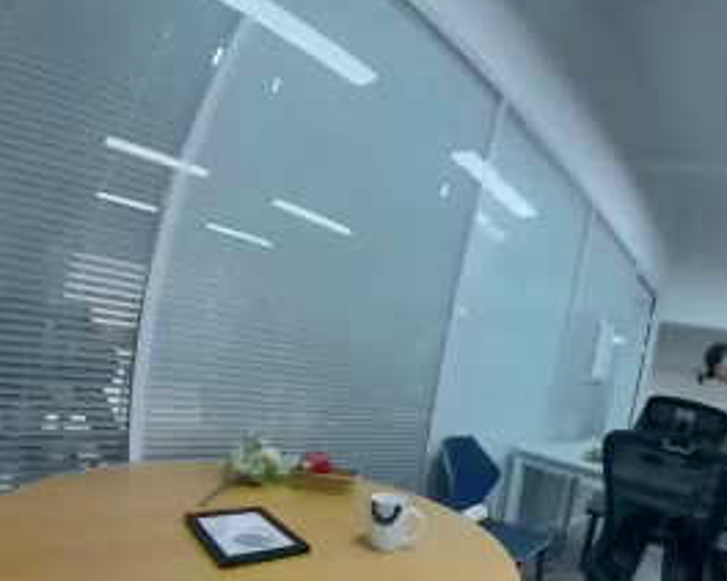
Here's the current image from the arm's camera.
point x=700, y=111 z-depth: 244.9 centimetres
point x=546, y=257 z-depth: 223.4 centimetres
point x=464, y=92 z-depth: 178.4 centimetres
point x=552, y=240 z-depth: 225.8 centimetres
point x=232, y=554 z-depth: 59.1 centimetres
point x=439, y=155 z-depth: 171.5 centimetres
